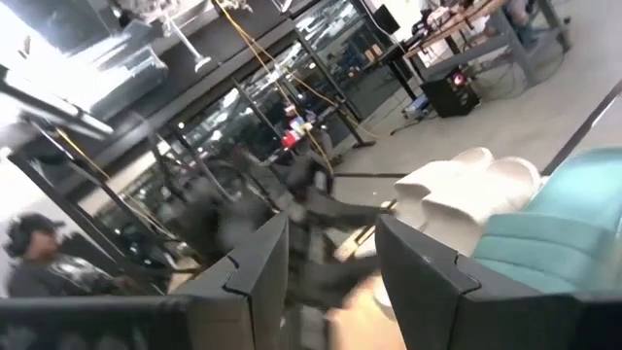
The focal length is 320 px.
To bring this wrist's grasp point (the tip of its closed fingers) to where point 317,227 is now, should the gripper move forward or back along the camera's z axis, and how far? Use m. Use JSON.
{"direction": "forward", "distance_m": 0.192}

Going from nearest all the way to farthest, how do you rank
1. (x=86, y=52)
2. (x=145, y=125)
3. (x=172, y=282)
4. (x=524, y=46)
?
(x=172, y=282)
(x=86, y=52)
(x=524, y=46)
(x=145, y=125)

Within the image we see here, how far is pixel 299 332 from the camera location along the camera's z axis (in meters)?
0.237

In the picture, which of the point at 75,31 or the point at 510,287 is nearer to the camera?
the point at 510,287

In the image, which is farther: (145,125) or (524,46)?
(145,125)

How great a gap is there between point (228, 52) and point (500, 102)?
3.564m

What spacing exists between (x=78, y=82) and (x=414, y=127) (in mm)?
3781

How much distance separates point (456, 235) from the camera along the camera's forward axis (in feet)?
1.205

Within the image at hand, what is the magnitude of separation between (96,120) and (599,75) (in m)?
4.441

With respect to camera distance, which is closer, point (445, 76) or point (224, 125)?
point (445, 76)

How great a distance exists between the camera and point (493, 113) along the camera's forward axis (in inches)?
117.13

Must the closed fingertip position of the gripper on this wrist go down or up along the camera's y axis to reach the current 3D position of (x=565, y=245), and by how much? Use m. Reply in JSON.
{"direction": "down", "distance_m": 0.037}

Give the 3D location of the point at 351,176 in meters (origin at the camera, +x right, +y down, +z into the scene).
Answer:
(0.548, 0.060, 4.145)

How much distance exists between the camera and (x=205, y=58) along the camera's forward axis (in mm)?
4451

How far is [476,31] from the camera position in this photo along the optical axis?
3.239m

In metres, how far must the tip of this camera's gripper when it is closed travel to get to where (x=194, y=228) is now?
0.230

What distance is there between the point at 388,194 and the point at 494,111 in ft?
4.212

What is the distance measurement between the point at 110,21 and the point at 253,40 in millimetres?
2476

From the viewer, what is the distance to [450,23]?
10.438 ft

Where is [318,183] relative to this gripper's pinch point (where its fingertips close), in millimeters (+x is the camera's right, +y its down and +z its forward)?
(-2, -7, 210)

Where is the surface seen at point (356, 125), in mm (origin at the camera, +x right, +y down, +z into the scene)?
(760, -745, 5144)

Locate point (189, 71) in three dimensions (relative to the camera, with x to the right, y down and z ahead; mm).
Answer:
(-1703, -1421, 4465)

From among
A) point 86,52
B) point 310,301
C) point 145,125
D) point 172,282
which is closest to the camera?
point 310,301

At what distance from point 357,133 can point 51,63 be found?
12.242ft

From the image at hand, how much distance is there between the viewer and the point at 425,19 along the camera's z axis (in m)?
3.548

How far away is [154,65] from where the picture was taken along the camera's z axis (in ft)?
12.831

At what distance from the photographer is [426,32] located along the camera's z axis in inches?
141.70
